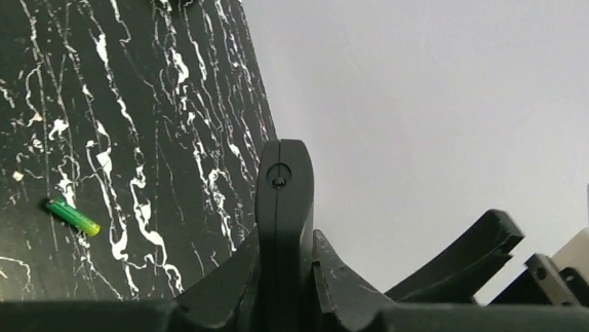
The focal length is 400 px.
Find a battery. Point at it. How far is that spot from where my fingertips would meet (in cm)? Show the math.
Where the fingertips would meet: pixel (287, 235), depth ≈ 14.9 cm
Battery: pixel (73, 218), depth ≈ 29.7 cm
Forward = object depth - fingertip depth = 29.7 - 14.9 = 14.8 cm
Right of the fingertips ≈ -16.2 cm
Down from the fingertips ≈ 0.7 cm
Distance = √(forward² + right² + down²) = √(14.8² + (-16.2)² + 0.7²) = 22.0 cm
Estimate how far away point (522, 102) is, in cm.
67.5
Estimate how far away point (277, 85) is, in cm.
78.3
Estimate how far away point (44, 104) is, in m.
0.302
